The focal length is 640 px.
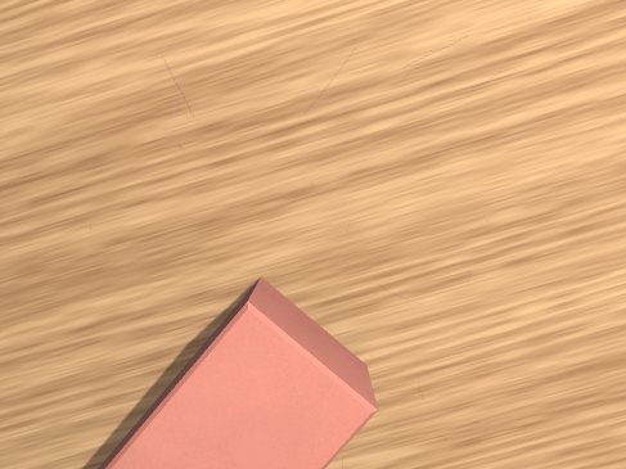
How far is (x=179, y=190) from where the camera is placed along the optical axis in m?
0.228

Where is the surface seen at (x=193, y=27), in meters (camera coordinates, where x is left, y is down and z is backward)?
(0.042, -0.072, -0.222)

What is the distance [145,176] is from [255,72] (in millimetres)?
53

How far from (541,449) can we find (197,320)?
5.26 inches

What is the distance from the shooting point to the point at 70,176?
0.227 meters

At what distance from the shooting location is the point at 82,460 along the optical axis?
0.238m

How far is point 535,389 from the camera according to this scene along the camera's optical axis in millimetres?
234

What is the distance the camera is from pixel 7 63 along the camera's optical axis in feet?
0.734

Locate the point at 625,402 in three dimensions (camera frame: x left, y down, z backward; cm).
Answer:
(-11.2, 6.0, -23.4)

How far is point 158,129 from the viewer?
0.226 metres

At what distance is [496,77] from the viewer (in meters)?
0.223

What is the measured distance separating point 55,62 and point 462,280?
163 mm

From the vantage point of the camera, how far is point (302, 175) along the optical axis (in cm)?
22.7

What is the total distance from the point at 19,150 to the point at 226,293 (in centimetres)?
9.0

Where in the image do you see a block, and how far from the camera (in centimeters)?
[224,433], 18.7 centimeters
